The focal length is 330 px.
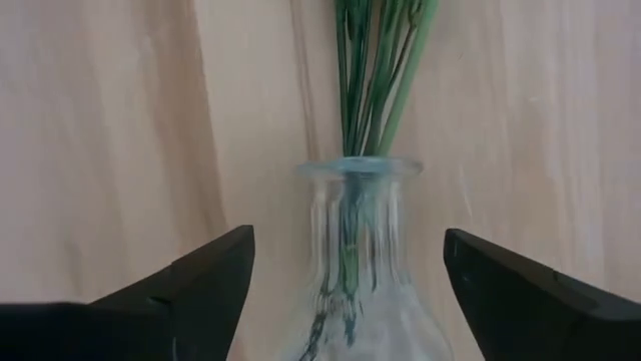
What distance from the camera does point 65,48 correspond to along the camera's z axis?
0.456ft

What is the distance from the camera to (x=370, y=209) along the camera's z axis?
12.5 centimetres

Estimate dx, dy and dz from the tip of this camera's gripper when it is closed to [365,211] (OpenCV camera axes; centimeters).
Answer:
(0.6, -0.7, 1.6)

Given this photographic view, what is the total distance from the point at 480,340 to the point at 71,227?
16.9cm

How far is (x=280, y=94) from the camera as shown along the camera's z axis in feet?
0.482

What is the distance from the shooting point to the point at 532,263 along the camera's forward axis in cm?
7.8

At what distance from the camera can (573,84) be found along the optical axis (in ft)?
0.511

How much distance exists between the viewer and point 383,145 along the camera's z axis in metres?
0.149

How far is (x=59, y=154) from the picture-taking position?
142mm

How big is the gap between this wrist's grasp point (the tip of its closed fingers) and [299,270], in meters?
0.054

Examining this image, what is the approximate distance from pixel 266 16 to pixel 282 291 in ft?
0.416

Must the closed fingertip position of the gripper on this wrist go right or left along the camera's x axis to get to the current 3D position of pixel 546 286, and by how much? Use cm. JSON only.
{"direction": "right", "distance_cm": 3.6}

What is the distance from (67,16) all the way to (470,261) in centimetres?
18.4

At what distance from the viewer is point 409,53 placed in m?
0.149

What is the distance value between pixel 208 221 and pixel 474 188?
0.419 feet

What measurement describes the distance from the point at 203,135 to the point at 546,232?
17.3 centimetres

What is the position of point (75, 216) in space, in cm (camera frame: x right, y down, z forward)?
(-11.2, 1.6, 14.5)

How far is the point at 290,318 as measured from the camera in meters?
0.153

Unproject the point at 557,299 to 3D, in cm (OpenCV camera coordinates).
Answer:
(4.6, 2.3, 6.2)

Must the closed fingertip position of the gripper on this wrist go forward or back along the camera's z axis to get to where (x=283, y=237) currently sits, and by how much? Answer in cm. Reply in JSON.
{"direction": "forward", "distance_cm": 4.3}

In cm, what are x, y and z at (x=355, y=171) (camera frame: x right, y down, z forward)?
(1.3, -0.3, 12.1)

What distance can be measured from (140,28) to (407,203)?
0.144m
